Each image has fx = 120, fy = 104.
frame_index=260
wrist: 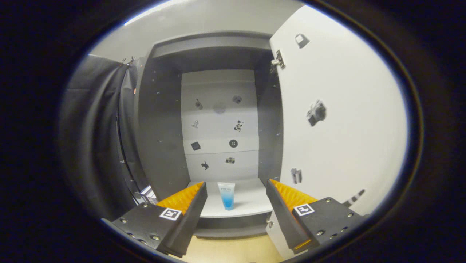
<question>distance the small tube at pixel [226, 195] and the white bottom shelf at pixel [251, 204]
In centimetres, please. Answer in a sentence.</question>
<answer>A straight line from the small tube at pixel [226, 195] to the white bottom shelf at pixel [251, 204] would be 11.2 cm long.</answer>
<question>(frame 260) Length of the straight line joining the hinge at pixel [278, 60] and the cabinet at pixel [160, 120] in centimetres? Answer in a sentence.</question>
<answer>The distance of the hinge at pixel [278, 60] from the cabinet at pixel [160, 120] is about 40.8 cm.</answer>
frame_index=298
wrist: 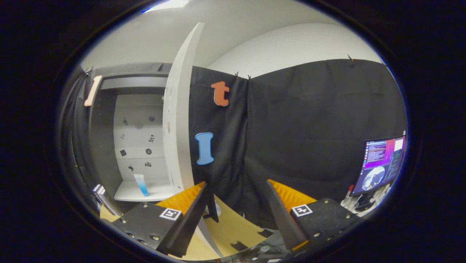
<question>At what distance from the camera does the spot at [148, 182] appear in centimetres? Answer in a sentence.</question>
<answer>Measured from the camera, the spot at [148, 182] is 53.6 cm away.</answer>
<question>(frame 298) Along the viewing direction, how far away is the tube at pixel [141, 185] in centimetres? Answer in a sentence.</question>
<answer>By my estimate, the tube at pixel [141, 185] is 39.1 cm from the camera.</answer>
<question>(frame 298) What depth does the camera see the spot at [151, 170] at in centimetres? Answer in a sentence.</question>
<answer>The distance between the camera and the spot at [151, 170] comes out to 59.1 cm.</answer>
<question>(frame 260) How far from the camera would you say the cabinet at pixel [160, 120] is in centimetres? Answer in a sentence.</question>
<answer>The photo places the cabinet at pixel [160, 120] at a depth of 32.0 cm.</answer>
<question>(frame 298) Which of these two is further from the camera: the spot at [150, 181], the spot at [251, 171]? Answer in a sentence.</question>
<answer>Of the spot at [150, 181] and the spot at [251, 171], the one sitting further away is the spot at [251, 171].</answer>
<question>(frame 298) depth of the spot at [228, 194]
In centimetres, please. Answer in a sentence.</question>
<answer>The camera is separated from the spot at [228, 194] by 114.2 cm.</answer>
